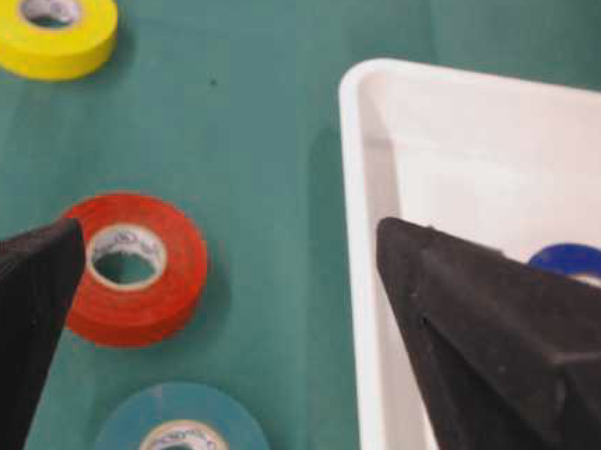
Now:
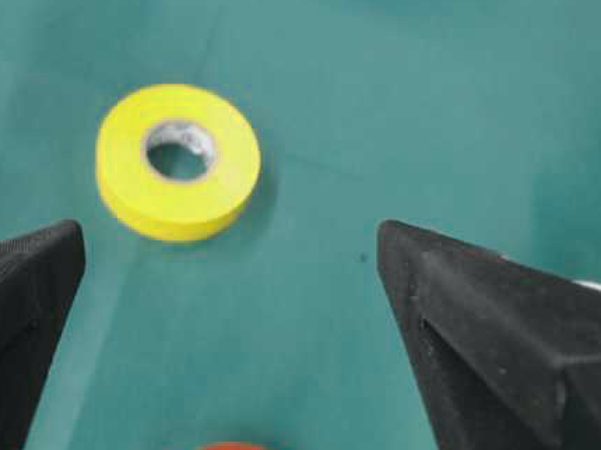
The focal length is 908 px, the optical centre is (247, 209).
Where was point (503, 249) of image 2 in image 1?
[327, 69]
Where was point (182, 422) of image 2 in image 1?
[77, 197]
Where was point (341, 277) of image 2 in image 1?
[197, 95]
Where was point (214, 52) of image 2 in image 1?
out of view
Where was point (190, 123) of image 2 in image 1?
out of view
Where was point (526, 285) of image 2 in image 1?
on the gripper
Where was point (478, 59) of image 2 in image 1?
out of view
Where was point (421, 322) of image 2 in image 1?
on the gripper
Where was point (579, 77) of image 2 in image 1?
out of view
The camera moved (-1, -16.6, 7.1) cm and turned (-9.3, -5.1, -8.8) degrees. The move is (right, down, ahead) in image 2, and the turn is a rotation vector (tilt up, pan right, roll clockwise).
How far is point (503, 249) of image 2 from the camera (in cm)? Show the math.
In image 1: (327, 69)
Lens distortion: small
Corrected for the turn = (327, 69) rotated by (9.3, 5.1, 8.8) degrees = (447, -68)
Disparity in y = -68 − 249 = -317 px
Pixels from centre = -68 − 209 = -277 px
Depth = (focal length × move down − pixels from centre × move ahead) ÷ disparity = (908 × (-16.6) − (-277) × 7.1) ÷ (-317) = (-15072.8 − (-1966.7)) ÷ (-317) = -13106.1 ÷ (-317) = 41.3 cm
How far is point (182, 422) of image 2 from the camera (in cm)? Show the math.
In image 1: (77, 197)
Lens distortion: small
Corrected for the turn = (77, 197) rotated by (9.3, 5.1, 8.8) degrees = (172, 30)
Disparity in y = 30 − 422 = -392 px
Pixels from centre = 30 − 209 = -179 px
Depth = (focal length × move down − pixels from centre × move ahead) ÷ disparity = (908 × (-16.6) − (-179) × 7.1) ÷ (-392) = (-15072.8 − (-1270.9)) ÷ (-392) = -13801.9 ÷ (-392) = 35.2 cm
